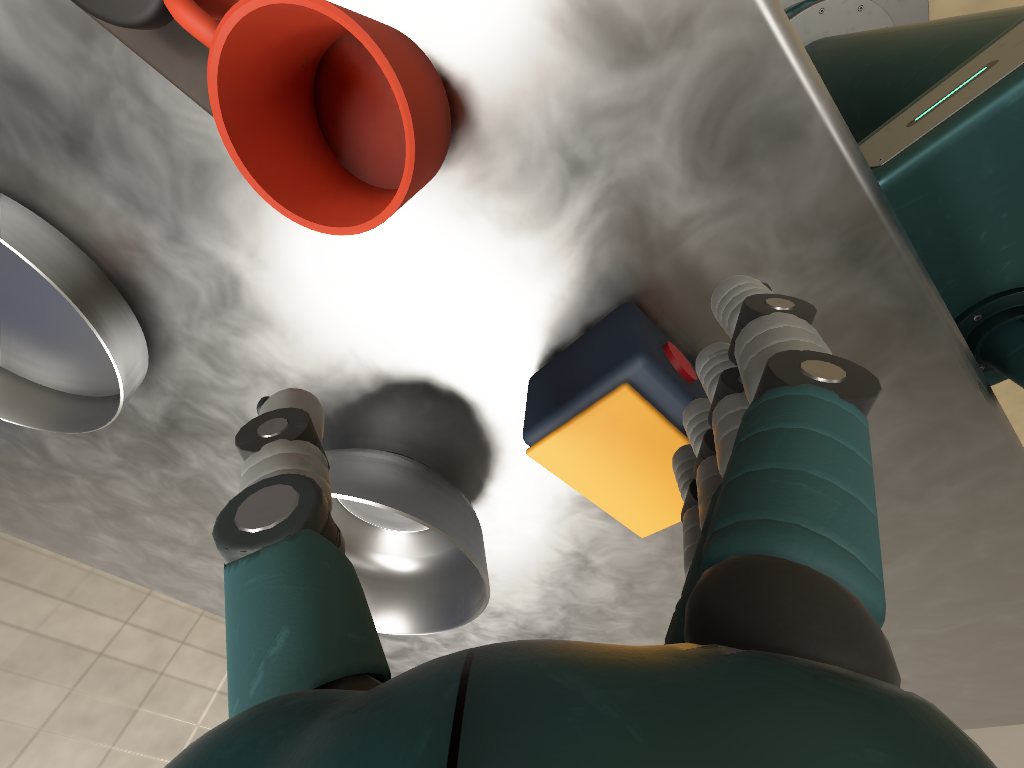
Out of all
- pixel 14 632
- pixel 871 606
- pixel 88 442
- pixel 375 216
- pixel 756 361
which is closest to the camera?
pixel 871 606

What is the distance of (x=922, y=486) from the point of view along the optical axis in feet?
1.249

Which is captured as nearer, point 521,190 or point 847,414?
point 847,414

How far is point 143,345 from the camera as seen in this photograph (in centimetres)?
36.3

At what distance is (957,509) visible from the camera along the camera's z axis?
15.52 inches

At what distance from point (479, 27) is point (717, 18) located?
4.80 inches

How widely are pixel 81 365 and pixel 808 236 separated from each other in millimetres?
628

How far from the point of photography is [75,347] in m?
0.376

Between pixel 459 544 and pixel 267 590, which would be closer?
pixel 267 590

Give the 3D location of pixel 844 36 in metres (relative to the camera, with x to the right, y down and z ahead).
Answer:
(0.556, -0.581, 0.671)

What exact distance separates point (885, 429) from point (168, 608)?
3.283 m

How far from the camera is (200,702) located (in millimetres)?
2200

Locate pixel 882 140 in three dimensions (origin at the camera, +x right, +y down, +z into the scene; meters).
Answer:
(0.314, -0.206, 0.340)

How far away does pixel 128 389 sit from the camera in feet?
1.171

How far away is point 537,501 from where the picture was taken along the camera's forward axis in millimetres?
453

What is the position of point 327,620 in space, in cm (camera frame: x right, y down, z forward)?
(-3.3, 4.2, 7.2)

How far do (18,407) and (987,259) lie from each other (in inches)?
35.63

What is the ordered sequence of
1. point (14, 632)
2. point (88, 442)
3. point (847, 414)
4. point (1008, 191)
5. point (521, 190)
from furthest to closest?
point (14, 632)
point (88, 442)
point (1008, 191)
point (521, 190)
point (847, 414)

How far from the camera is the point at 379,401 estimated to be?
1.265ft

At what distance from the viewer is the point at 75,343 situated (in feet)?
1.225

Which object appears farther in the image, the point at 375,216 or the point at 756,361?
the point at 375,216

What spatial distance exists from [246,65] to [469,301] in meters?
0.176

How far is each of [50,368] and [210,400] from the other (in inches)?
6.03
